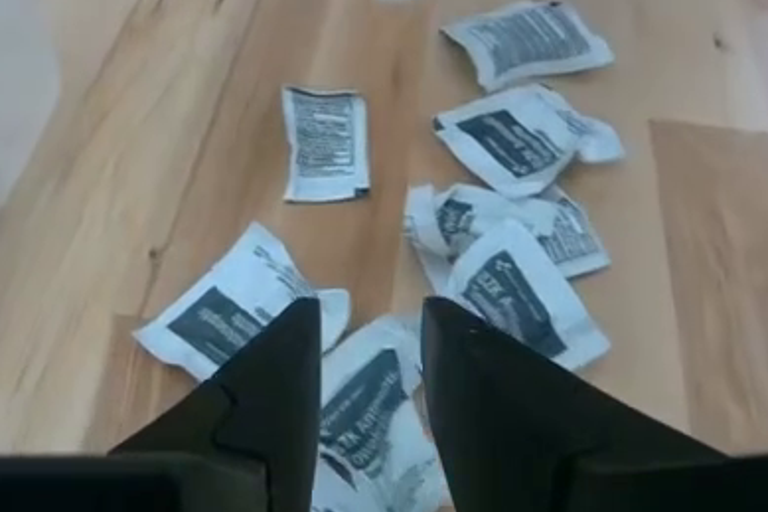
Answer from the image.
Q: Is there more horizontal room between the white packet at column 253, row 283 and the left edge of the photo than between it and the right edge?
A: no
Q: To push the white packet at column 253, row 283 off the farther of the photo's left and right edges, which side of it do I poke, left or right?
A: left
